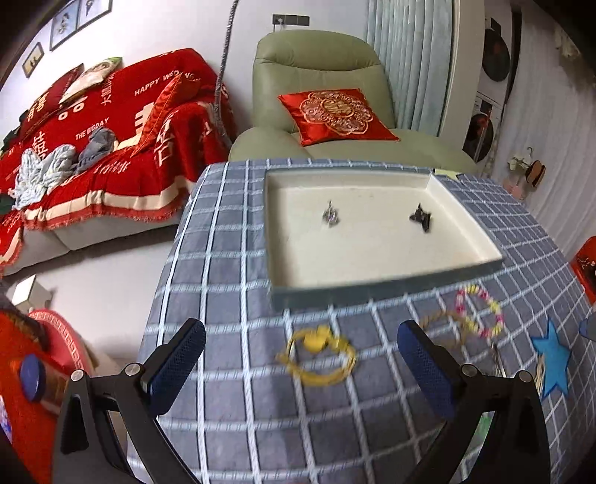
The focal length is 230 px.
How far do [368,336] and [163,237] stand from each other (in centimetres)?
116.6

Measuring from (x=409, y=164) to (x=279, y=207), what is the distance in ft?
1.948

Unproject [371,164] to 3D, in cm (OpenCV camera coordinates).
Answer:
(14.5, -18.4, 42.6)

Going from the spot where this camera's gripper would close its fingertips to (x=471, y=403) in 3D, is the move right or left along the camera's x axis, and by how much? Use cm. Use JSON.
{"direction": "right", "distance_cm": 5.3}

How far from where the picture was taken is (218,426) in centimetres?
12.7

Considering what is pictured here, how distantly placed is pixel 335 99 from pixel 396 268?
91.2 cm

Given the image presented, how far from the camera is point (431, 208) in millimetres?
322

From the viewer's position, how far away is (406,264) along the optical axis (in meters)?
0.236

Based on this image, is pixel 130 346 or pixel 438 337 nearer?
pixel 438 337

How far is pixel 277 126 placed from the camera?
97.3cm

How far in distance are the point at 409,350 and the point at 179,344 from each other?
0.100 meters

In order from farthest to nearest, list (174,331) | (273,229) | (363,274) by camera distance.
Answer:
(273,229) → (363,274) → (174,331)

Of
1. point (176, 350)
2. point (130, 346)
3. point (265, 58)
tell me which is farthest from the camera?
point (265, 58)

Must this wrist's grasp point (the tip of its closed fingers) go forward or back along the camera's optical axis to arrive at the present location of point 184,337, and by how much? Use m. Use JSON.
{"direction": "back", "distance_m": 0.045}

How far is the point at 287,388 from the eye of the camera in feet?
0.499

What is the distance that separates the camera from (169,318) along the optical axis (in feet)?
0.599

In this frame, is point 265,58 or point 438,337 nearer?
point 438,337

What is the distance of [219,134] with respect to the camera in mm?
709

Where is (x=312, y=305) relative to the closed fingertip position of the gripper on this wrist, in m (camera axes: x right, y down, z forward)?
(0.011, 0.009, 0.065)

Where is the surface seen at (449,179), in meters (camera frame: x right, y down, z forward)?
(0.333, -0.168, 0.417)

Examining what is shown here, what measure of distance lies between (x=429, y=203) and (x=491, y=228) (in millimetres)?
132

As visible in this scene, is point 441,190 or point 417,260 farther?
point 441,190

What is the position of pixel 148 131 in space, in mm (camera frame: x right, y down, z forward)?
(-640, -517, 703)

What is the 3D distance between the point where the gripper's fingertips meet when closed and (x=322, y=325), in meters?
0.067

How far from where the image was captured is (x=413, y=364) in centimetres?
8.4

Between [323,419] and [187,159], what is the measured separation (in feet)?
2.705

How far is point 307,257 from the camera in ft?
0.789
